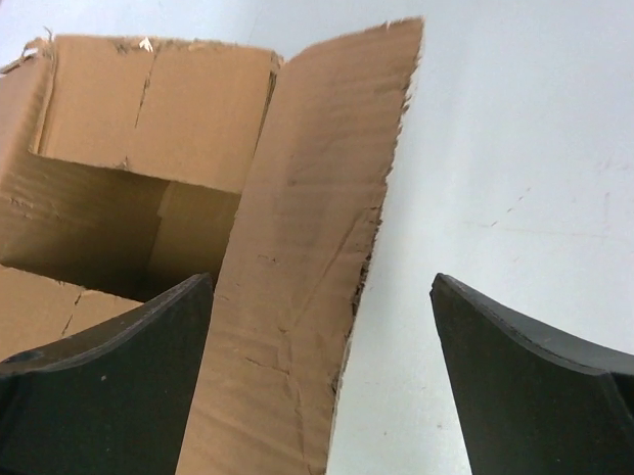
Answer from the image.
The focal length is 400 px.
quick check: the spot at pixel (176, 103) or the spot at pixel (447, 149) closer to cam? spot at pixel (176, 103)
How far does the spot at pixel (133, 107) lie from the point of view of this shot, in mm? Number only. 263
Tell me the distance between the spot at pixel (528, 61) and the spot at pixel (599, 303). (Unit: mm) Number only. 244
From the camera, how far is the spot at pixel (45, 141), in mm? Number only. 277
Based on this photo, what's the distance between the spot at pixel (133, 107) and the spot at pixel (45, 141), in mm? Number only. 71
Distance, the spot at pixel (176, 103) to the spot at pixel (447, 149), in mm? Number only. 259
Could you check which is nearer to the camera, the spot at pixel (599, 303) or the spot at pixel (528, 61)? spot at pixel (599, 303)
